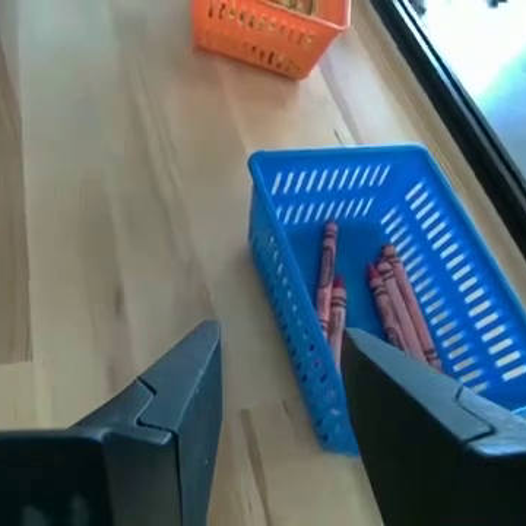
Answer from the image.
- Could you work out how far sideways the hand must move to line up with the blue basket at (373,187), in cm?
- 6.2cm to the right
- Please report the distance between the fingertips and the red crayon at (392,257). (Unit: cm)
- approximately 19.4cm
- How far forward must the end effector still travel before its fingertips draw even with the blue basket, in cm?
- approximately 18.6cm
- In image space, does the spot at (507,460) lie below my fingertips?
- yes
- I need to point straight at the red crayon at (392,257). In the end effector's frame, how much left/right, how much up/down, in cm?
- 7.4cm to the right and 4.2cm down
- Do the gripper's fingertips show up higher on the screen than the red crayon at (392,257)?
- no
